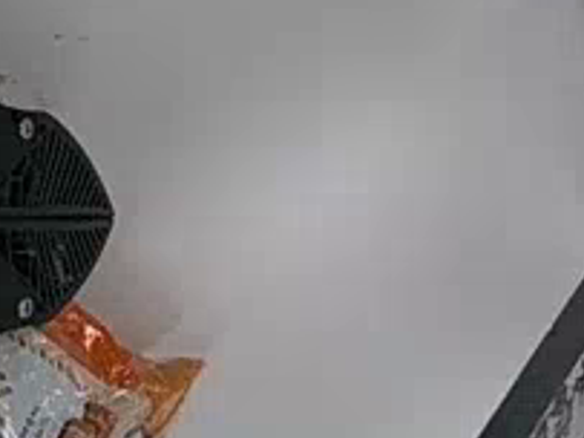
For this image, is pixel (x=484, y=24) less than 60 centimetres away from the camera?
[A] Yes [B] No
A
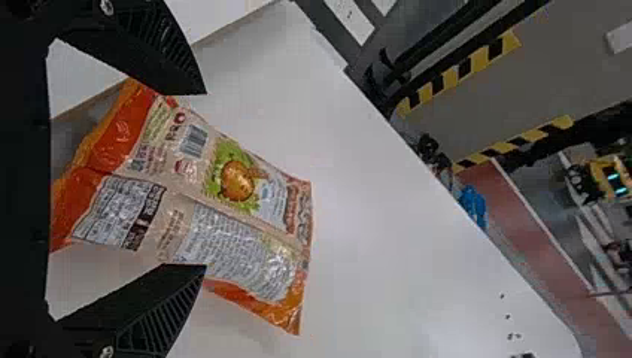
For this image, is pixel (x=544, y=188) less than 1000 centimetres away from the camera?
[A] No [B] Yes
B
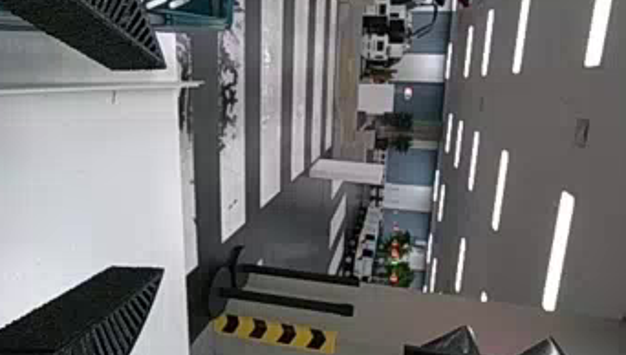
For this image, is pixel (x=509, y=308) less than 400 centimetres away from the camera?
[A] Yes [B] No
A
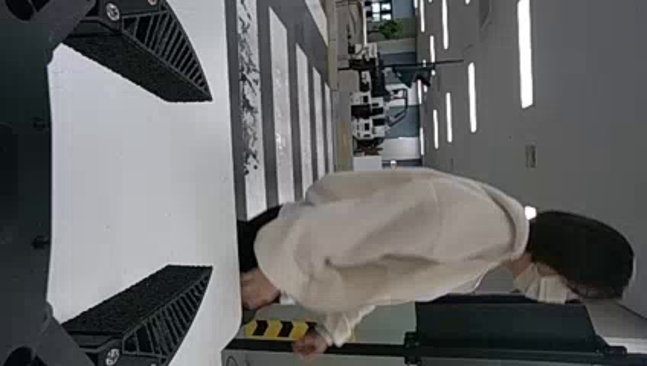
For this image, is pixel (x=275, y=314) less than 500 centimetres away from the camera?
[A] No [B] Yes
B
